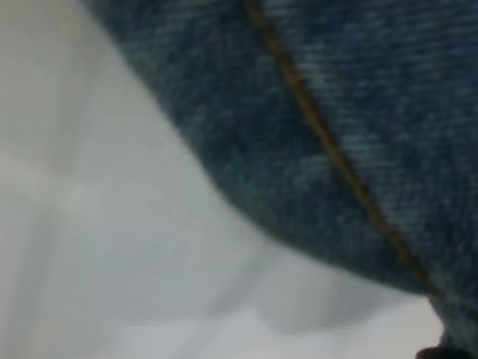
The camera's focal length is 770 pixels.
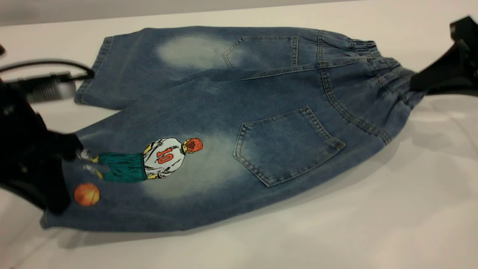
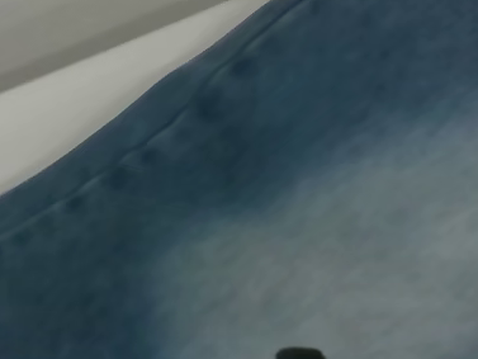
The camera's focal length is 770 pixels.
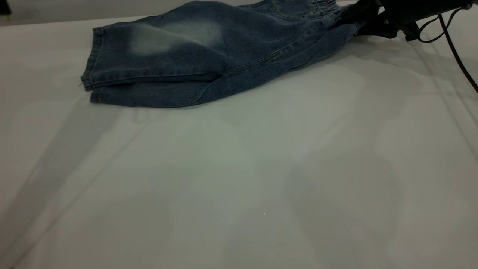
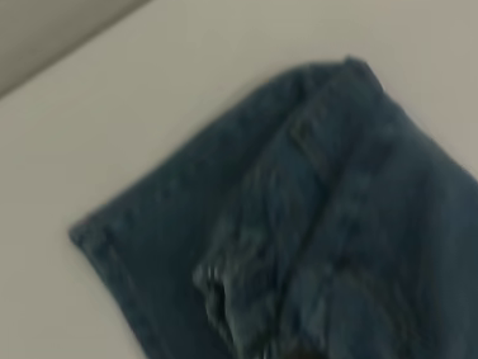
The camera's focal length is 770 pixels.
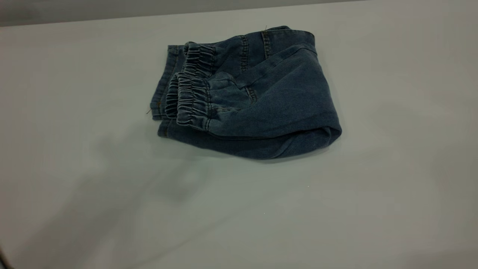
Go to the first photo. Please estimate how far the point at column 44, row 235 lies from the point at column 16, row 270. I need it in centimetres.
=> 1 cm
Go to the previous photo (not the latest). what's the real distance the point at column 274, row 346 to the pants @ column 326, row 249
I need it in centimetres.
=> 9 cm
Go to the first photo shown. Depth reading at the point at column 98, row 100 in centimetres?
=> 14 cm
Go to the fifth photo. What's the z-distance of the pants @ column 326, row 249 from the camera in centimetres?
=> 57 cm
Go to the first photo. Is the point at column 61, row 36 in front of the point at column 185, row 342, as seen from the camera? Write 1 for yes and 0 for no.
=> 1
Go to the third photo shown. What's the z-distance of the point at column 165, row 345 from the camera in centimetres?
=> 29 cm
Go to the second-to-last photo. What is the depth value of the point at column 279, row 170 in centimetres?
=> 56 cm
